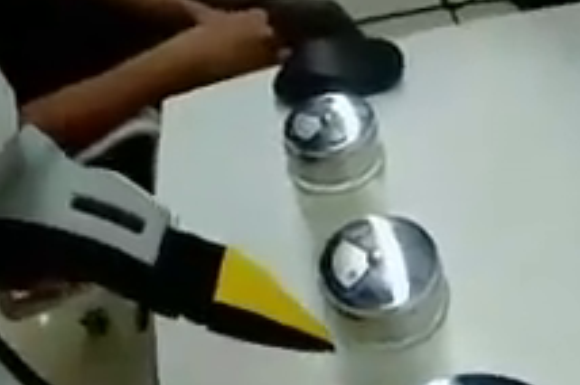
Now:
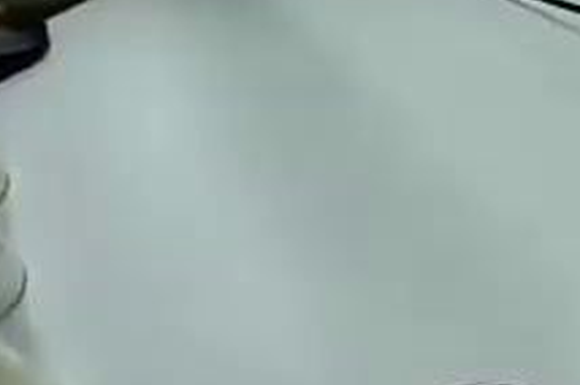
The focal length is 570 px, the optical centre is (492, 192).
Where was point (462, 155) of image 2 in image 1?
out of view
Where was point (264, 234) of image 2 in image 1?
out of view
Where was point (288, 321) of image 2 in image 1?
out of view
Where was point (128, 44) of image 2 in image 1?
[510, 93]
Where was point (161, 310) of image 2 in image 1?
out of view
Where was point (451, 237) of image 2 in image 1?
out of view
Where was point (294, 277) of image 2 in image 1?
out of view
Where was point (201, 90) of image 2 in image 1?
out of view
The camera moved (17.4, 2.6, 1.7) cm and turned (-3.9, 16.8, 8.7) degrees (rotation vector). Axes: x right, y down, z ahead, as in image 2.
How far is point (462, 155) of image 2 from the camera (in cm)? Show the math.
Match in image 1: out of view, so can't triangulate
Estimated depth ~ 33.9 cm
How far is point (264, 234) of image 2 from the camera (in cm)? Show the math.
Match in image 1: out of view, so can't triangulate
Estimated depth ~ 28.3 cm
